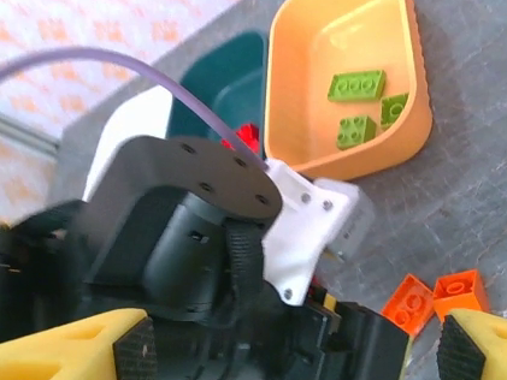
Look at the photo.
If this photo were converted to a disparity image with closer points shown lighter, which would be darker, the lime green lego located at (357, 85) or the small orange brick located at (459, 290)?
A: the small orange brick
B: the lime green lego
B
Exchanging the small orange brick located at (459, 290) with the lime green lego located at (357, 85), does the small orange brick located at (459, 290) travel toward the image's right or left side?
A: left
B: right
A
Suppose a hand presses on the camera-view right side of the lime green lego located at (357, 85) and shoves it sideways; will the lime green lego located at (357, 85) go away from the gripper or toward the gripper?
A: toward the gripper
B: away from the gripper
A
With fake shallow focus locked on the nearest part of the scene, which of the lime green lego located at (357, 85) or the small orange brick located at (459, 290) would look softer?
A: the lime green lego
B: the small orange brick
A
